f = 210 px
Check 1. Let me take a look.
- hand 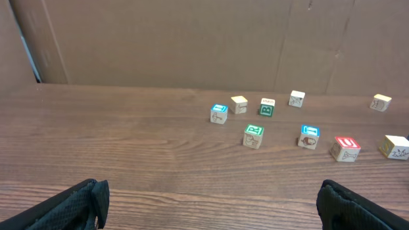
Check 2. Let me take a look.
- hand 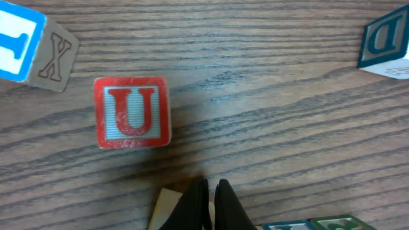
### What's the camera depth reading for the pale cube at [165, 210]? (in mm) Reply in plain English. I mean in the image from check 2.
The pale cube at [165, 210] appears at a camera distance of 119 mm.

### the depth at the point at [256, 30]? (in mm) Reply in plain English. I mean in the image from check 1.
Seen from the camera, the point at [256, 30] lies at a depth of 544 mm.

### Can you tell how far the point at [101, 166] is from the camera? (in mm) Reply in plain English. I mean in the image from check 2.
As far as I can tell, the point at [101, 166] is 117 mm from the camera.

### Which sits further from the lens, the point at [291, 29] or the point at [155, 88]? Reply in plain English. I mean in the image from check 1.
Measured from the camera, the farther of the point at [155, 88] and the point at [291, 29] is the point at [155, 88].

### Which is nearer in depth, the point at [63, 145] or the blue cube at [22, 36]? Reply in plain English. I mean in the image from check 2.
Measured from the camera, the closer of the point at [63, 145] and the blue cube at [22, 36] is the blue cube at [22, 36].

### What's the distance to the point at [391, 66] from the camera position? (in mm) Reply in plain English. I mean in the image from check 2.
Looking through the camera, the point at [391, 66] is about 118 mm away.

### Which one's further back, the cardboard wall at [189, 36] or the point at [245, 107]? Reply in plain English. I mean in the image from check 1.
Between the point at [245, 107] and the cardboard wall at [189, 36], the one that lies farther from the camera is the cardboard wall at [189, 36].

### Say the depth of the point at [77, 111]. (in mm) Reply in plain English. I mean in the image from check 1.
The photo places the point at [77, 111] at a depth of 498 mm.

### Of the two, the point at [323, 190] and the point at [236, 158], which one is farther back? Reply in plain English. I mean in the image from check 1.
Of the pair the point at [323, 190] and the point at [236, 158], the one farther out is the point at [236, 158].

